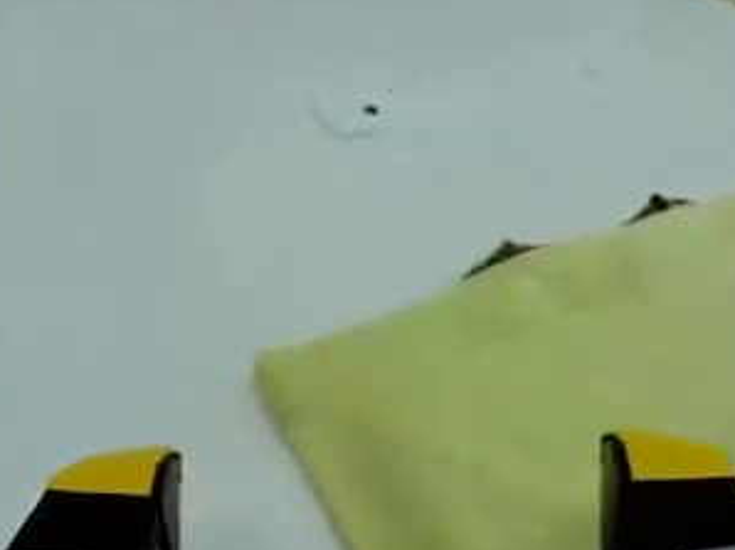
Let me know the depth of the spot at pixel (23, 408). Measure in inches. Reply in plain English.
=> Roughly 6.6 inches from the viewpoint.
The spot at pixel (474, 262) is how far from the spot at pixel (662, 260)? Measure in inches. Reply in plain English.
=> Around 4.2 inches, point to point.
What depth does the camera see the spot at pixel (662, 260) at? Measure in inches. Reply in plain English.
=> Maybe 9.7 inches.
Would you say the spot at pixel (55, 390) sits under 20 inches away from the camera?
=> yes
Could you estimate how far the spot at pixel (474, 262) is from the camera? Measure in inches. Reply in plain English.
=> Approximately 9.5 inches.
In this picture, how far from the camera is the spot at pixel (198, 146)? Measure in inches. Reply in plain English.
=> Roughly 11.1 inches from the viewpoint.
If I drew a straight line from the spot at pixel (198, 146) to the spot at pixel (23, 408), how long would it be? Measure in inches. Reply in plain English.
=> Just about 6.9 inches.
